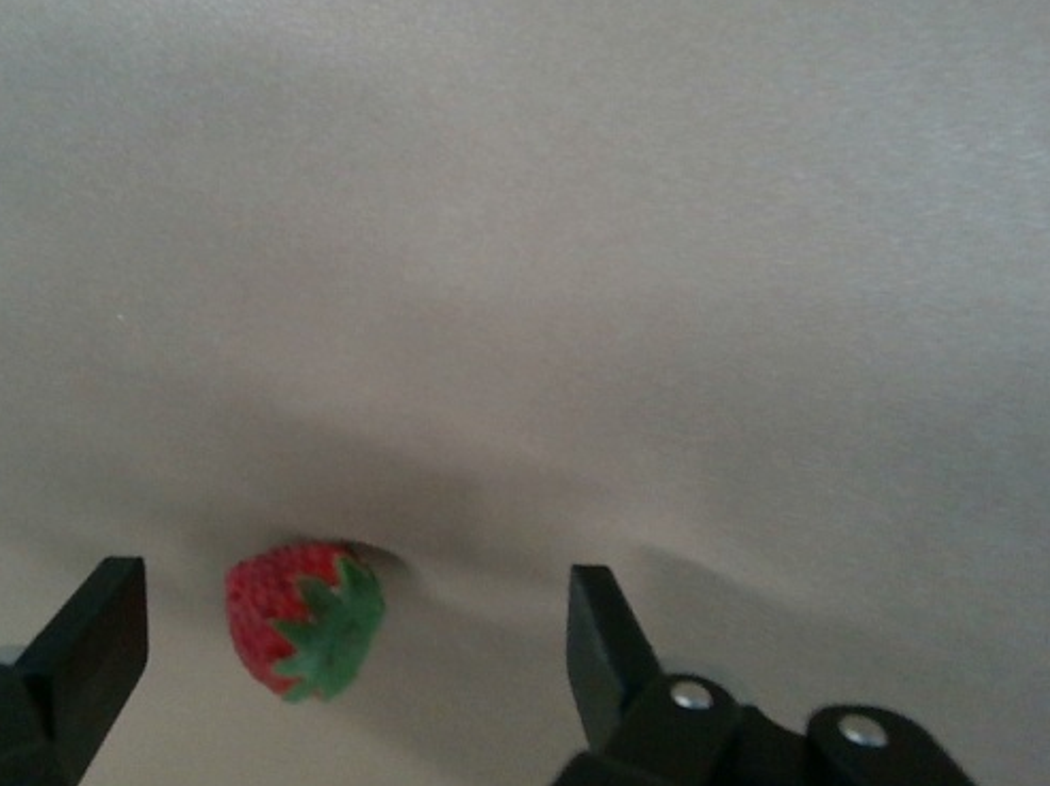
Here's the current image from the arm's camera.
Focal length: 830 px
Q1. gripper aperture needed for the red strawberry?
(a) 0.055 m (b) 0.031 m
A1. (b)

